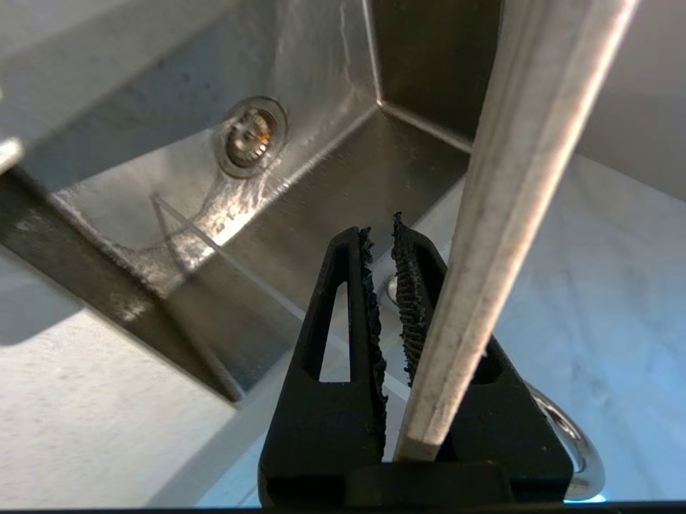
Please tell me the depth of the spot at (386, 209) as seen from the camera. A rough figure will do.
approx. 67 centimetres
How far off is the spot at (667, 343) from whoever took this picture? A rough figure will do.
approx. 60 centimetres
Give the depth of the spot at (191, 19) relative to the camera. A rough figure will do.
approx. 26 centimetres
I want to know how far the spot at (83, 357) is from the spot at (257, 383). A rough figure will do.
approx. 27 centimetres
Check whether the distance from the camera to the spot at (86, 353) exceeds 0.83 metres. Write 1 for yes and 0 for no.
0
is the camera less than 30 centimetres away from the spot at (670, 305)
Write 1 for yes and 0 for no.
0
